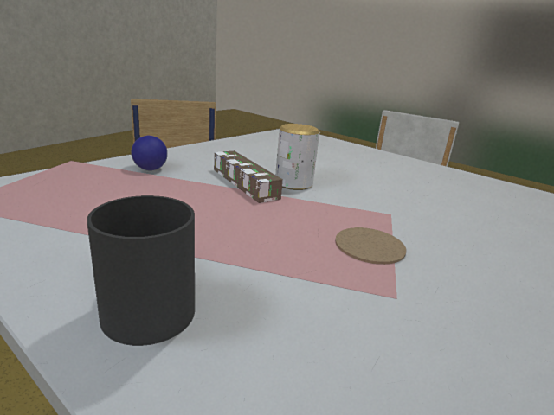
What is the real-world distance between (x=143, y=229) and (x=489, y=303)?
387 mm

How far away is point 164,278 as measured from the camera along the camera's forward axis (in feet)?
1.054

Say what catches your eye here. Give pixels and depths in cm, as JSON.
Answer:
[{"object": "coaster", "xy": [370, 245], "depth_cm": 53.4}, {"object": "ball", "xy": [149, 153], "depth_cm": 71.3}, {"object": "box", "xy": [248, 176], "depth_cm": 66.3}, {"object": "can", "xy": [297, 156], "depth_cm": 69.1}]

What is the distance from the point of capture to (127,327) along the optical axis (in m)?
0.330

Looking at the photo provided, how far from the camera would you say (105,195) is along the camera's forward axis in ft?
2.052

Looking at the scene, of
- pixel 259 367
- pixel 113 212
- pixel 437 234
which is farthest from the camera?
pixel 437 234

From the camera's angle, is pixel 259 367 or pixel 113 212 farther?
pixel 113 212

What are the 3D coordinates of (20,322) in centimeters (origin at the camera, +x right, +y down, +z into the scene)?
(-23.3, 10.4, 35.3)

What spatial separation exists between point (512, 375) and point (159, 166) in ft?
2.065

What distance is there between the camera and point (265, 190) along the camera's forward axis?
25.41 inches

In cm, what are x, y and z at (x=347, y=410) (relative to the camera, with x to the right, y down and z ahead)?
(5.4, 15.5, 29.6)

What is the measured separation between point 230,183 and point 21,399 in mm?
1189

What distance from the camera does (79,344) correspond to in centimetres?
33.4

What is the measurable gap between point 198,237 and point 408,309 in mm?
278

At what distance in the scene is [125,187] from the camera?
26.22 inches

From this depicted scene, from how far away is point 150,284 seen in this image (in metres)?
0.316

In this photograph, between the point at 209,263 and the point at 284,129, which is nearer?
the point at 209,263

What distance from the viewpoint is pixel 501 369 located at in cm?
34.8
